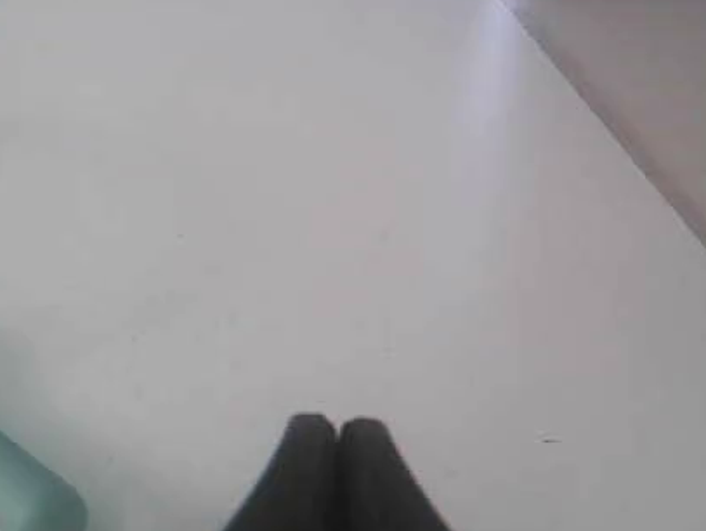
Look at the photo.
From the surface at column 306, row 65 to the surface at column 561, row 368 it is 0.336 meters.
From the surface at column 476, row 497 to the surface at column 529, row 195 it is 0.216 meters.
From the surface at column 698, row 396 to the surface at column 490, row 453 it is 0.097 meters.
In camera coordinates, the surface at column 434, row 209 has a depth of 0.470 meters.
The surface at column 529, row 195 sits 0.484 meters from the camera.
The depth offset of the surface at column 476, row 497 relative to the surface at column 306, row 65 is -0.304 meters.
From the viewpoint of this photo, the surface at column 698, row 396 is 0.361 meters away.
